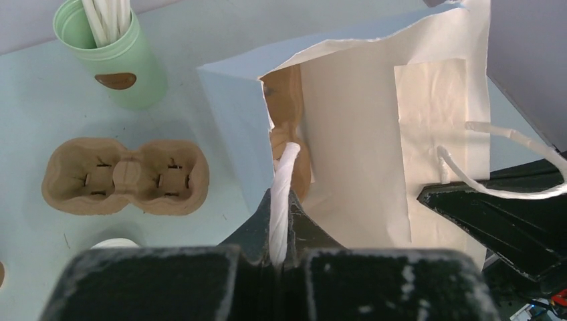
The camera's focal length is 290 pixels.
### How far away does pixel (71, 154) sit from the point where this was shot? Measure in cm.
41.3 centimeters

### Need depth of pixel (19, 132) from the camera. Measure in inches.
19.1 inches

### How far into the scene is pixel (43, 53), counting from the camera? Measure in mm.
541 millimeters

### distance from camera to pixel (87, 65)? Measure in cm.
40.7 centimeters

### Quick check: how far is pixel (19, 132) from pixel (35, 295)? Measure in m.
0.271 meters

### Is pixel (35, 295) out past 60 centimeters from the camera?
no

